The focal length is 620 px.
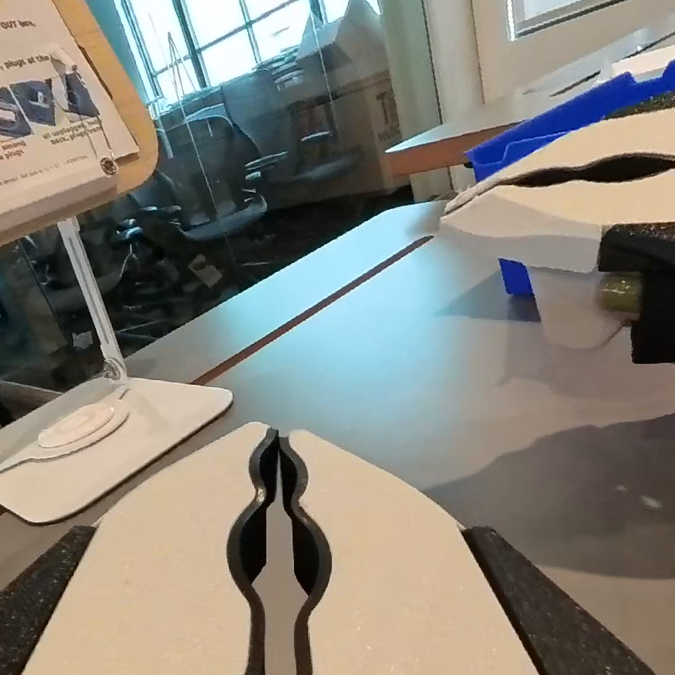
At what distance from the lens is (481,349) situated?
1.359 feet

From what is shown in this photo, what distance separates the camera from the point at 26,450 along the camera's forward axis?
1.458ft

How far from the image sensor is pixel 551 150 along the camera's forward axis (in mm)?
232

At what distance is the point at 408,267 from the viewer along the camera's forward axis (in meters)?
0.638

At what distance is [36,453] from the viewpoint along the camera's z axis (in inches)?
17.08

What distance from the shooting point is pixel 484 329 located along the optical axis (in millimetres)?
445

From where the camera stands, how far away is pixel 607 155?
8.75 inches

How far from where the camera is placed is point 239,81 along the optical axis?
14.016ft

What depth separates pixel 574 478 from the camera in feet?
0.864
